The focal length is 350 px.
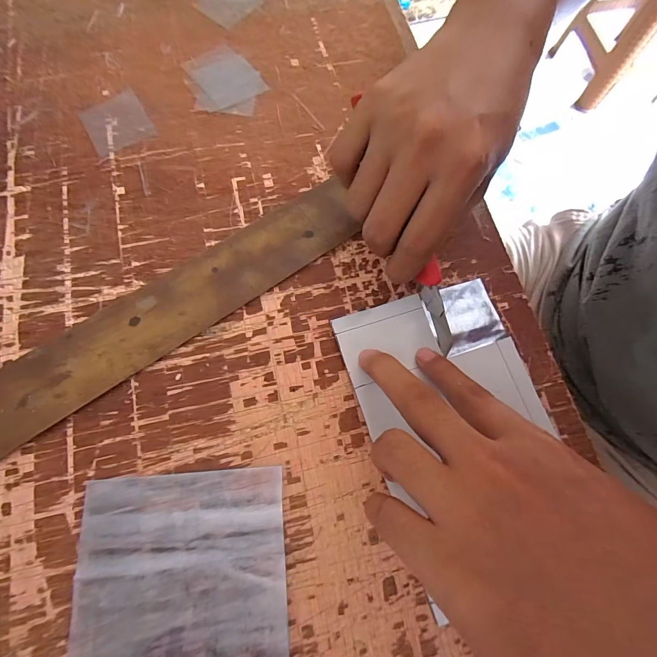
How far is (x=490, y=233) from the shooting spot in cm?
25.5

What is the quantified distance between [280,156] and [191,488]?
236 millimetres

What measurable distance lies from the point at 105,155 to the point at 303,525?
0.957 feet

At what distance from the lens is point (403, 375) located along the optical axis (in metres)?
0.182

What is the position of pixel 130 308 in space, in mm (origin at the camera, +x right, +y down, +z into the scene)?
(-127, -13, 223)

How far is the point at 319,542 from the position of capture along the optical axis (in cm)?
19.2

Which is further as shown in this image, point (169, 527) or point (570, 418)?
point (570, 418)

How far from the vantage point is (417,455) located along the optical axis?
0.147m

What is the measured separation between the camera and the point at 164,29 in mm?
301

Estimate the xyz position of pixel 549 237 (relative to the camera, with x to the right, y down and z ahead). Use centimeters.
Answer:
(27.0, -11.1, 42.7)

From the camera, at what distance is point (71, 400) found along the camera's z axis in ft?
0.674

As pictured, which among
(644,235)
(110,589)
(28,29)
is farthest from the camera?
(28,29)

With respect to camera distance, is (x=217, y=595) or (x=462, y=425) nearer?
(x=462, y=425)

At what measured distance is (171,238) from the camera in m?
0.243

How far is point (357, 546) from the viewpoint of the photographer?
193 millimetres

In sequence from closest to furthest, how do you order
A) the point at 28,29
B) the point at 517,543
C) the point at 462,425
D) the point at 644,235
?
the point at 517,543, the point at 462,425, the point at 644,235, the point at 28,29

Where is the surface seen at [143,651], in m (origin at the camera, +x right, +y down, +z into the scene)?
(-0.092, 0.161, 0.174)

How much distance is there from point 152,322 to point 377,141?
17.1 cm

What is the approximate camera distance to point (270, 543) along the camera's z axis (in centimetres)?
18.9

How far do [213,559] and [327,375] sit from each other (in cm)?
11.6

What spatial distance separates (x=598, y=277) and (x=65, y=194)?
43.7 centimetres

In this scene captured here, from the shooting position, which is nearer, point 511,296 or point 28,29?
point 511,296

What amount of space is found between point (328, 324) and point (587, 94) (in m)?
1.826
